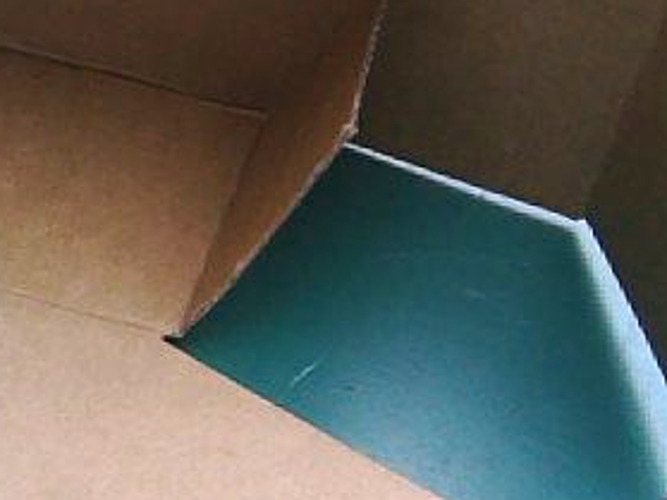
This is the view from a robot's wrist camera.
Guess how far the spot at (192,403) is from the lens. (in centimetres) 30.2 centimetres.
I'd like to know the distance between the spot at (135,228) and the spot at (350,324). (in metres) 0.067 metres.
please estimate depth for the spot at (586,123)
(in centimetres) 33.8 centimetres.
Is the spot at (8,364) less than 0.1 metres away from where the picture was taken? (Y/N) N.
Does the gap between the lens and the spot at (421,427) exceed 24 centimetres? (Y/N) Y.
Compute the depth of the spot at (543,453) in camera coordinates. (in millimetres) 311 millimetres.
